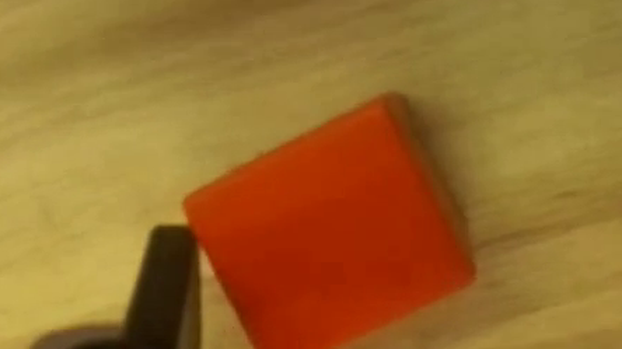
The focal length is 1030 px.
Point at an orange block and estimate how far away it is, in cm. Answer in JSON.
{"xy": [328, 227], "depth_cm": 15.3}
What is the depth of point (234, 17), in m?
0.171
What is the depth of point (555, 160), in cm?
16.6
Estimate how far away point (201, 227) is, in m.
0.155
